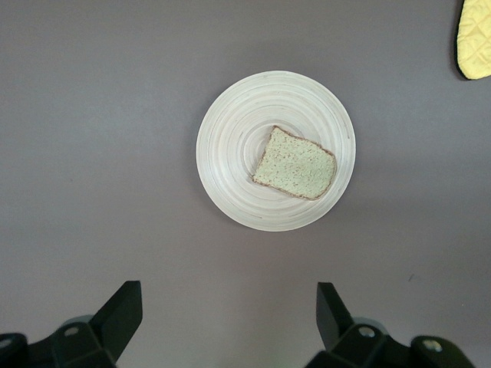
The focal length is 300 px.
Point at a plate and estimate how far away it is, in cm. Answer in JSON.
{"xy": [287, 100], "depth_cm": 56.3}
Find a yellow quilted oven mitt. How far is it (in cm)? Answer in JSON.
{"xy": [474, 26], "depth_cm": 55.4}
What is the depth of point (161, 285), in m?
0.64
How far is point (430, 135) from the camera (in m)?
0.60
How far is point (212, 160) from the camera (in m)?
0.58
